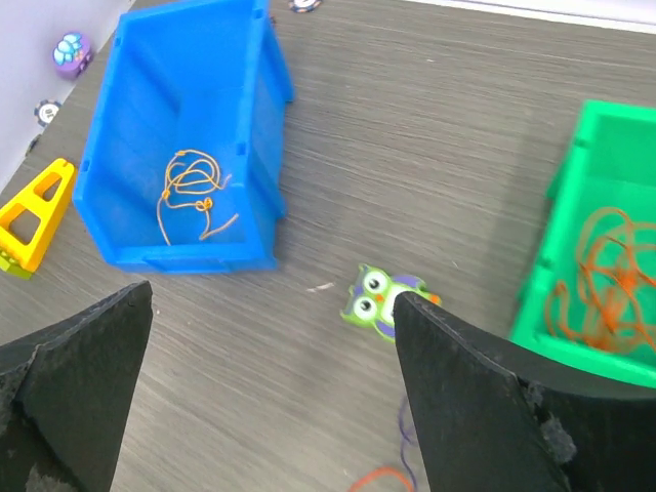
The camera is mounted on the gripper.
Lateral offset direction of the owl block at [368, 312] relative to the TCP: left or right?

right

Work out how far the gripper fingertips are from the blue bin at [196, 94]. Give it in inches. Round it.

16

How far off is the owl block at [368, 312] from whoever took this picture? Give it in inches. Round it.

14

